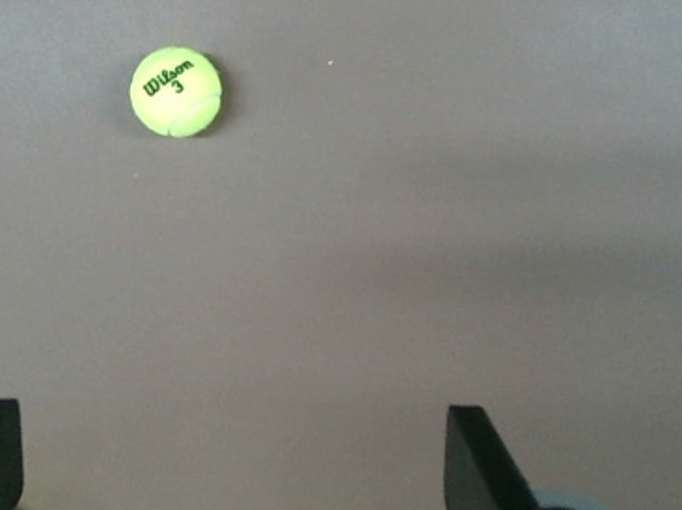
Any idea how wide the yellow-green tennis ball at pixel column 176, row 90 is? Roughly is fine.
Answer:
about 7 cm
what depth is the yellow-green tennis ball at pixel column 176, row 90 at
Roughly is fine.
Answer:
about 52 cm
